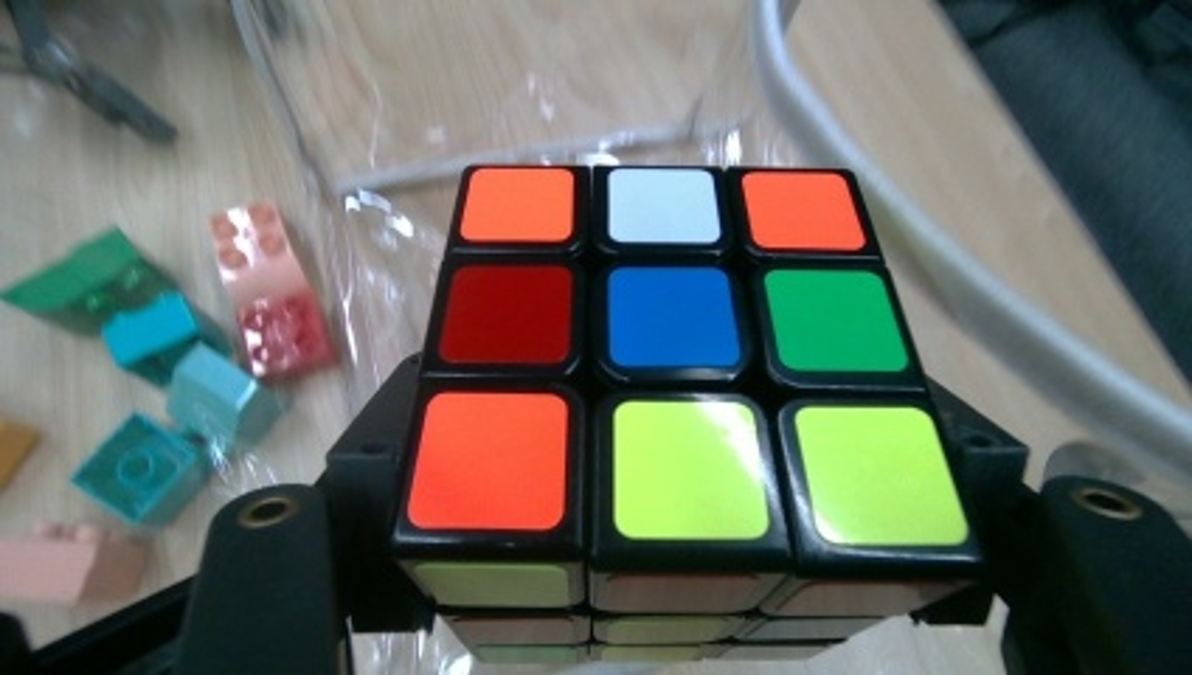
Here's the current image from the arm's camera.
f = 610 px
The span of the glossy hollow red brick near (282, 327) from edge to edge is 1.3 inches.
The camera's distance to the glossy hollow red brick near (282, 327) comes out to 10.1 inches.
